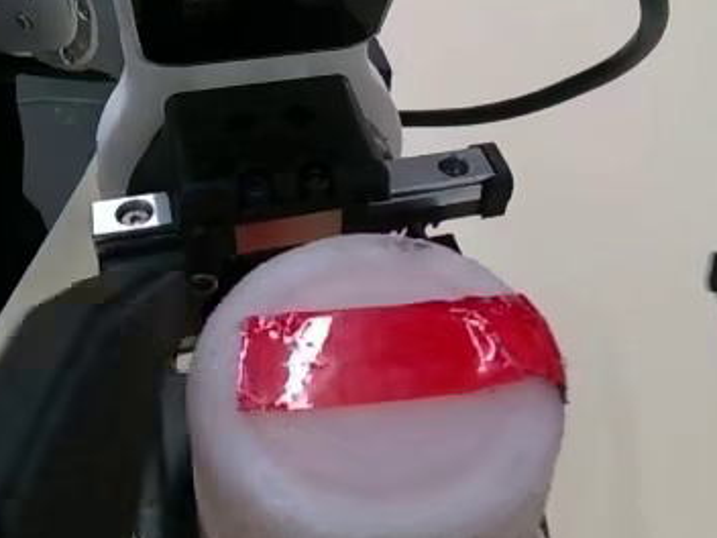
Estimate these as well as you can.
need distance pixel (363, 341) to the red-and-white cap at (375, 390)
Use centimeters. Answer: It comes to 0.6 cm.
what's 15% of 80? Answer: 15% of 80 is 12.
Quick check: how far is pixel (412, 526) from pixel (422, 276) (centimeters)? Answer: Just about 3.0 cm.
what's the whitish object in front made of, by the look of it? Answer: Translucent plastic, it seems
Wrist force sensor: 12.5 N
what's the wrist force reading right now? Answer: The wrist force sensor reads 12.5 N.
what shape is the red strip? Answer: Roughly a long rectangle
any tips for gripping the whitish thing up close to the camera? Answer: Close the jaws gently around its sides and keep off the tape so it doesn't peel.
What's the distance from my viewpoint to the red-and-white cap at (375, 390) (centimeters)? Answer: Somewhere near 8.8 cm.
